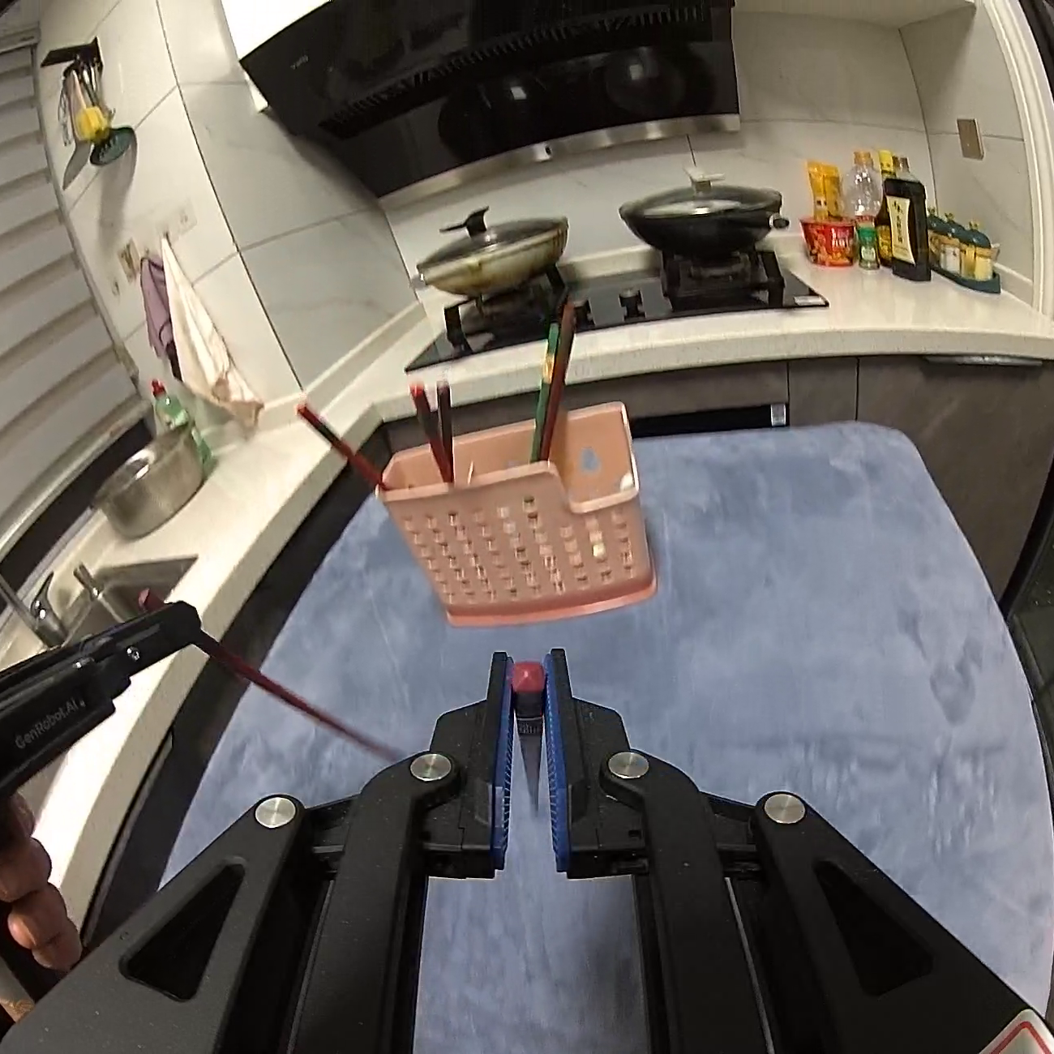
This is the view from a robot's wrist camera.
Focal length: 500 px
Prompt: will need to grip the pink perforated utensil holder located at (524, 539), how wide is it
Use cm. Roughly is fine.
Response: 18 cm

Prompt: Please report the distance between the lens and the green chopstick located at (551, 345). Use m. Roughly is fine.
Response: Depth: 0.33 m.

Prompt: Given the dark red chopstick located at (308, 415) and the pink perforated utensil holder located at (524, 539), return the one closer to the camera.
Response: Going with the dark red chopstick.

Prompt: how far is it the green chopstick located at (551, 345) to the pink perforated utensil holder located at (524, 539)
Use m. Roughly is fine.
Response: About 0.14 m, straight-line.

